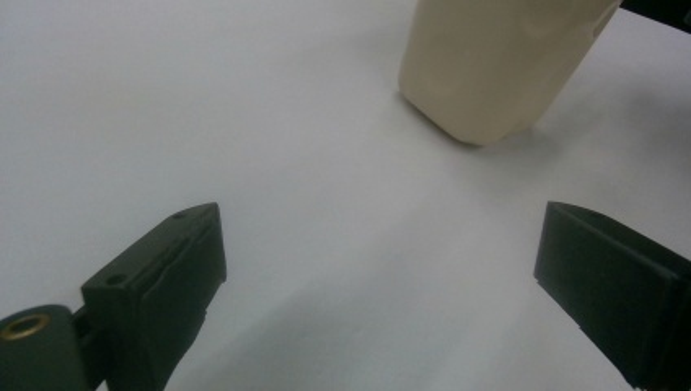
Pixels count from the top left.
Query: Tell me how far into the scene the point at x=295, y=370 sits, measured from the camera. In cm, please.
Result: roughly 12.3 cm
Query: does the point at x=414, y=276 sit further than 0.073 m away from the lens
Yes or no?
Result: yes
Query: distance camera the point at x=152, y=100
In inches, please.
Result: roughly 8.0 in
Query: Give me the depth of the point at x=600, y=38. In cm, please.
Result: roughly 38.1 cm
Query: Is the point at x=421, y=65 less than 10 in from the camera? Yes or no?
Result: yes
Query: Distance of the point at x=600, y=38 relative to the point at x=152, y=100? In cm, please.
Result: roughly 44.2 cm
